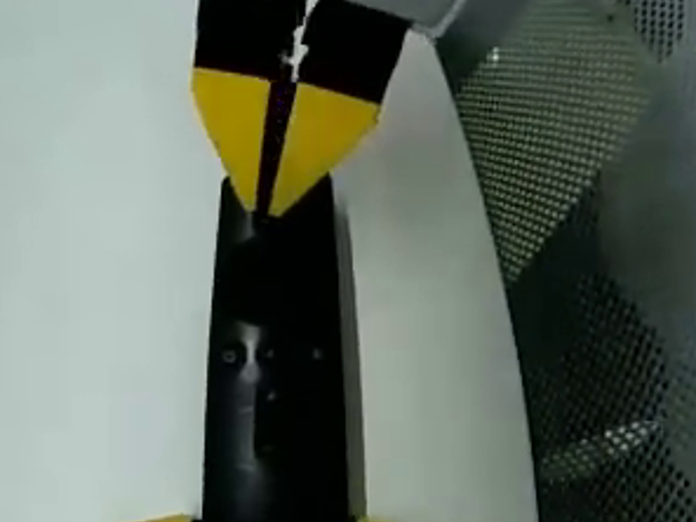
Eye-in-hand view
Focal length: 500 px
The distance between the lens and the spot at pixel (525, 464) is 0.144m.
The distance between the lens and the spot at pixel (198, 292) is 0.161m.
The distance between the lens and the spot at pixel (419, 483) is 0.139m.
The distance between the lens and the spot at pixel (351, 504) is 0.128m.
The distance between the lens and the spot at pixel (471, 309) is 0.169m.
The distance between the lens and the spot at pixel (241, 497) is 0.111m.
